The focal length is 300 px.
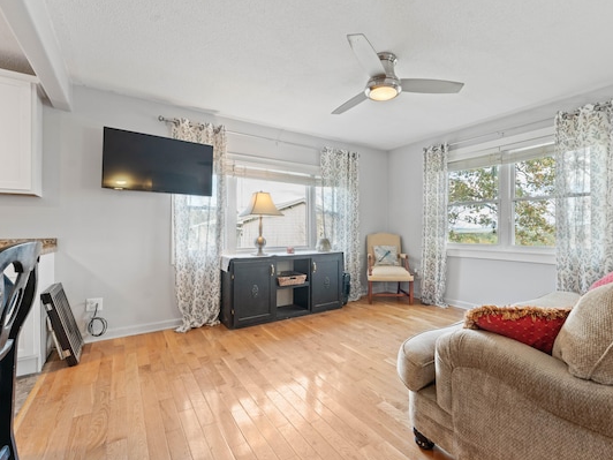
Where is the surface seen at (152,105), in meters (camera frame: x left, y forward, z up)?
(1.56, 3.27, 1.28)

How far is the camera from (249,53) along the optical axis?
7.68 feet

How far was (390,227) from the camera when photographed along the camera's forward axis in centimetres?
493

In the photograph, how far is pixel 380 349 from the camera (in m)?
2.64

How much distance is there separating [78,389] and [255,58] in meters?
2.65

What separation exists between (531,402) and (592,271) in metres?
2.53

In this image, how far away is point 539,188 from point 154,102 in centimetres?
423

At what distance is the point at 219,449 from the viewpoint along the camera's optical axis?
60.3 inches

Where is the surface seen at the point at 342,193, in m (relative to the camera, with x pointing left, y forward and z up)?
(-0.55, 4.41, 0.54)

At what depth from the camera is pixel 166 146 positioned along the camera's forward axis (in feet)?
10.4

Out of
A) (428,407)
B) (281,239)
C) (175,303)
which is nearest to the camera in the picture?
(428,407)

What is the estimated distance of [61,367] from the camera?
2.50 m

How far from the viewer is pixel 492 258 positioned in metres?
3.55

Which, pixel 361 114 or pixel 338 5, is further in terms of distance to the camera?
pixel 361 114

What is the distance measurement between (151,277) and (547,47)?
13.1 ft

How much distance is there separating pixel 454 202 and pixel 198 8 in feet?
11.6

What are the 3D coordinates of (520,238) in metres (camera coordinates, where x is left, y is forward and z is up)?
(-2.52, 3.37, -0.09)

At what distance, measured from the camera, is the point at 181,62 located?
2.51 meters

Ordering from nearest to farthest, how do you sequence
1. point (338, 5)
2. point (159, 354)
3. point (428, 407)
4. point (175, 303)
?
point (428, 407) → point (338, 5) → point (159, 354) → point (175, 303)

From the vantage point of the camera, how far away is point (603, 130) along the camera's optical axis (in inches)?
103

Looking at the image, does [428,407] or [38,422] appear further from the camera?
[38,422]

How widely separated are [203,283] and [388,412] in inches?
92.8

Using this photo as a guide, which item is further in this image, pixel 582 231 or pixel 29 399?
pixel 582 231
